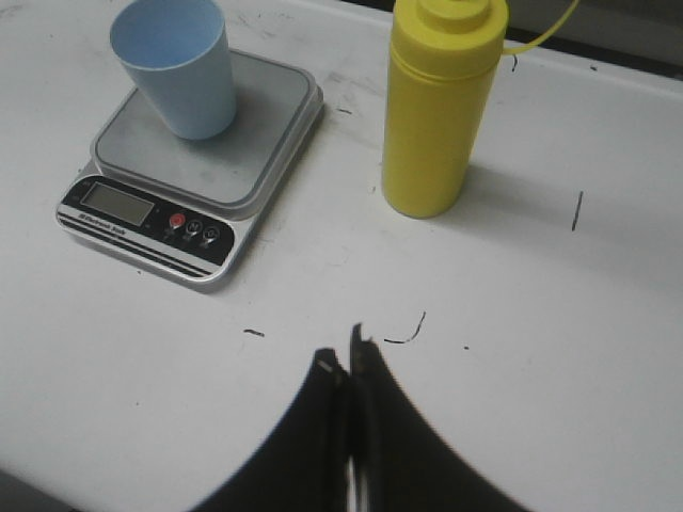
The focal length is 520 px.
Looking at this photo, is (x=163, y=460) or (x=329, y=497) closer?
(x=329, y=497)

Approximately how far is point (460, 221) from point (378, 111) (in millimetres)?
128

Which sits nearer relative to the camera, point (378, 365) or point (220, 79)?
point (378, 365)

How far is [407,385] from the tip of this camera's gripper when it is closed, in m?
0.247

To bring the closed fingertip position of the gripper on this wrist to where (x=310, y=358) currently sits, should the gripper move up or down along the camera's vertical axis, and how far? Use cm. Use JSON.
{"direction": "down", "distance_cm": 4.7}

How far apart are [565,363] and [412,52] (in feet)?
0.743

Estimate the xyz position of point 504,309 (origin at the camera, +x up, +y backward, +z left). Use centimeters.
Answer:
(-4.7, -37.4, -11.8)

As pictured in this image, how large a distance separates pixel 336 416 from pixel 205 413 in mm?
288

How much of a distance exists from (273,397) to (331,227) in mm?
134

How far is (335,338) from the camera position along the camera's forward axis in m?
0.368

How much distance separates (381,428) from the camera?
80 millimetres

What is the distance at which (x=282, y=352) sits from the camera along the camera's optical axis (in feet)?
1.193

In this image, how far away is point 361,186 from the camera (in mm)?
427

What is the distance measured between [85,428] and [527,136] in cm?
40.0

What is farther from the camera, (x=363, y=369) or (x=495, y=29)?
(x=495, y=29)

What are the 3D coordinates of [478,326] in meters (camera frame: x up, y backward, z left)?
(-0.058, -0.369, -0.098)

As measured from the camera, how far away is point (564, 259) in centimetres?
39.2

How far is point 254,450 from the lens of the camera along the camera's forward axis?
0.334 meters

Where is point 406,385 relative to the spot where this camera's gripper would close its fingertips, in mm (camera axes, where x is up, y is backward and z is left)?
(-63, -235, -42)

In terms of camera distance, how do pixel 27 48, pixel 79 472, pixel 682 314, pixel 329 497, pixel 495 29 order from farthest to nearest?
pixel 27 48
pixel 682 314
pixel 79 472
pixel 495 29
pixel 329 497

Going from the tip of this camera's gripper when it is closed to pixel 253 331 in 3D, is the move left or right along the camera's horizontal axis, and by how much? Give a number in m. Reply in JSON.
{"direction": "left", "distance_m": 0.063}

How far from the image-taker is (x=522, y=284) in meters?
0.383

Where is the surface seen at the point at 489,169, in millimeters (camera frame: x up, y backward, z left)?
(61, -433, -124)

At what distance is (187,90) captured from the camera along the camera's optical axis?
346 millimetres

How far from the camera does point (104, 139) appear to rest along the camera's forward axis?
41.3 cm

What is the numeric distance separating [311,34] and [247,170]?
197 mm

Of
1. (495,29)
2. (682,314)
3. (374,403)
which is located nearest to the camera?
(374,403)
